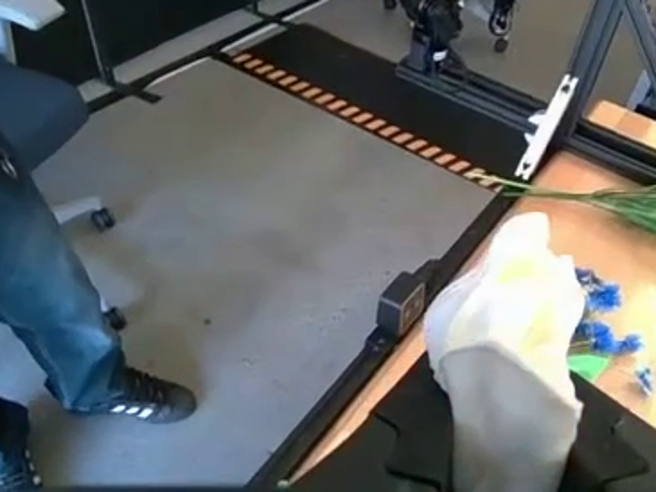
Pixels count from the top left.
how far is the spot at pixel (78, 140) from the white flower located at (511, 370) in real life
I need it in meters.
Answer:
~2.359 metres
Estimate the true distance between the spot at pixel (638, 252) and the spot at pixel (69, 318). I need it in meters.
Answer:
~0.992 metres
How far off is the spot at pixel (78, 140) from whoever took this picture in meters?
Answer:
~2.224 metres
I want to know how far the spot at pixel (175, 455) is from the camera. I need it in meters.
Answer:
~1.396 metres
Looking at this photo, is the spot at pixel (439, 200) farther from the camera than the white flower located at (511, 370)? Return a boolean.
Answer:
true
